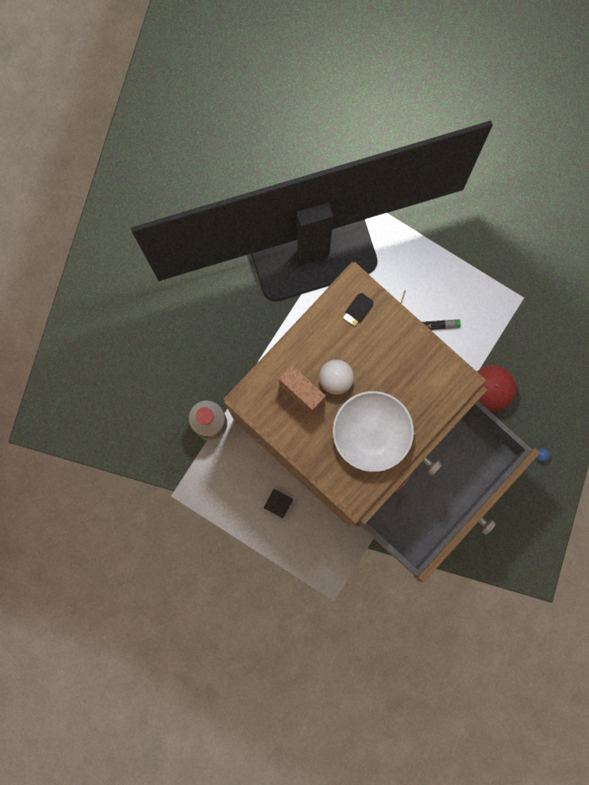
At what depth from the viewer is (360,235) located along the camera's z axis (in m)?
2.317

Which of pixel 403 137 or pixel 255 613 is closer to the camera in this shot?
pixel 403 137

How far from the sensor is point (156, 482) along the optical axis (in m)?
2.274

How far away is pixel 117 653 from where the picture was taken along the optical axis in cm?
312.2

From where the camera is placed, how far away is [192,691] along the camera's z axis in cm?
311.0

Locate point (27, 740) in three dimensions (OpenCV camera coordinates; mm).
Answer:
(-658, 859, 3098)

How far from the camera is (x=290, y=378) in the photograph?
75.24 inches

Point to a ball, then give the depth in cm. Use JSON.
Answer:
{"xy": [336, 376], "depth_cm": 192.8}

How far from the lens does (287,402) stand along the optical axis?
1.978 meters

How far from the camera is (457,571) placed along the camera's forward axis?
225.2cm

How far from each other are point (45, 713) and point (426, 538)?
1385mm

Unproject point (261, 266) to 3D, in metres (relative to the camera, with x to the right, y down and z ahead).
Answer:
(-0.060, -0.232, 2.311)

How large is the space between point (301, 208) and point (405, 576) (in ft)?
4.479

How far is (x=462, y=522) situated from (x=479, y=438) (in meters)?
0.168

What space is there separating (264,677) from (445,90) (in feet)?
5.000

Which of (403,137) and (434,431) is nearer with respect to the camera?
(434,431)

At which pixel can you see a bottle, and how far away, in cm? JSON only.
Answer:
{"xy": [208, 420], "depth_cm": 214.2}

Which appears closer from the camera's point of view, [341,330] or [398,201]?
[341,330]

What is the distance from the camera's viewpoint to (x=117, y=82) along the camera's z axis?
3301mm
